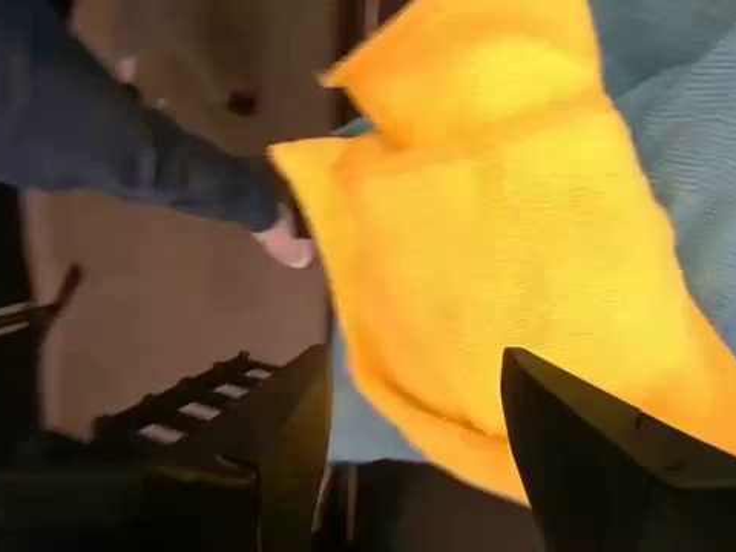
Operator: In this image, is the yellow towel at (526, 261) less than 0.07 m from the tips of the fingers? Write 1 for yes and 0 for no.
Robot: 1
